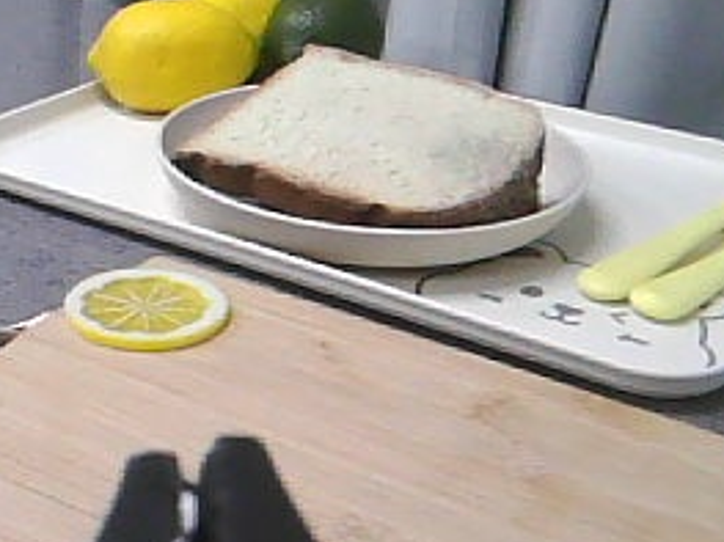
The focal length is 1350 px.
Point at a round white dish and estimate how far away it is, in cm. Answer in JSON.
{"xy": [337, 243], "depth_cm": 53.9}
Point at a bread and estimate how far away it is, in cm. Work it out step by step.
Position in the image: (348, 138)
Edges: (227, 111), (538, 184)
Span in pixels = √((538 − 227)² + (184 − 111)²) = 319 px
Actual span ≈ 14.1 cm
Distance from the camera = focal length × actual span / span in pixels = 1350 × 14.1 / 319 = 59.7 cm
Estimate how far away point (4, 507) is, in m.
0.376
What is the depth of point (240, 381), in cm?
44.7
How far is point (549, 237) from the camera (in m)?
0.602
